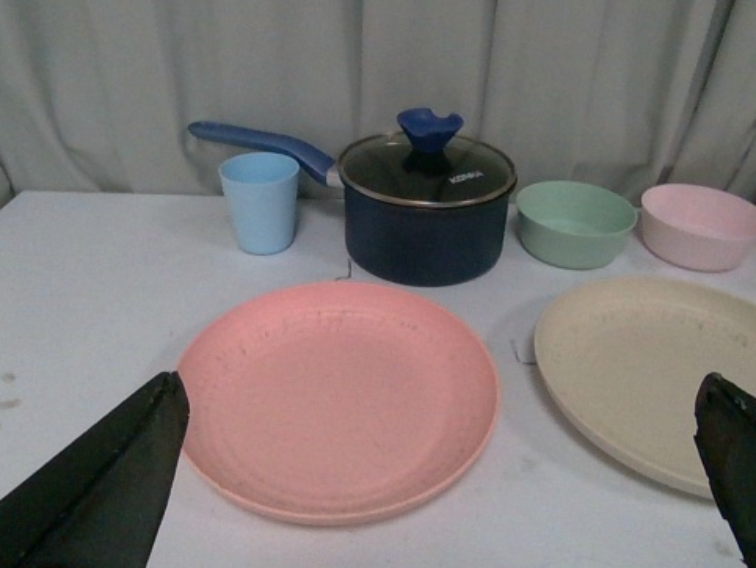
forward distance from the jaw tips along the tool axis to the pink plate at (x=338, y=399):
26.3 cm
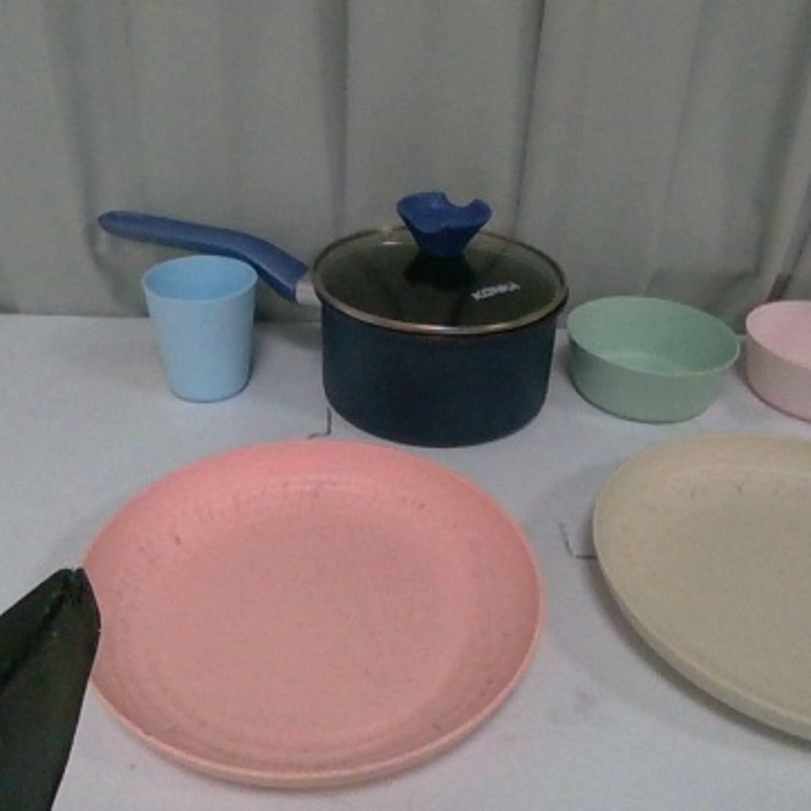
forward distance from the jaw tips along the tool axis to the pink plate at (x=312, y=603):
26.7 cm
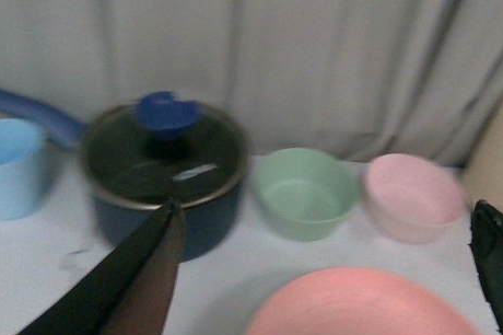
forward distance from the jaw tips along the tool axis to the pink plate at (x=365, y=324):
17.1 cm
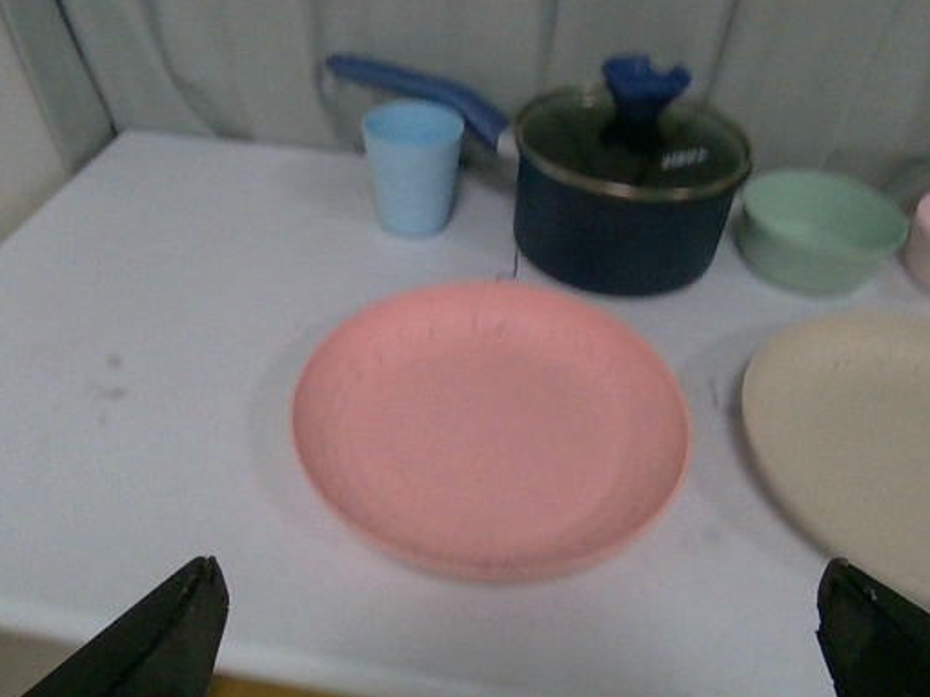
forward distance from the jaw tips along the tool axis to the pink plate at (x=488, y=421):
30.7 cm
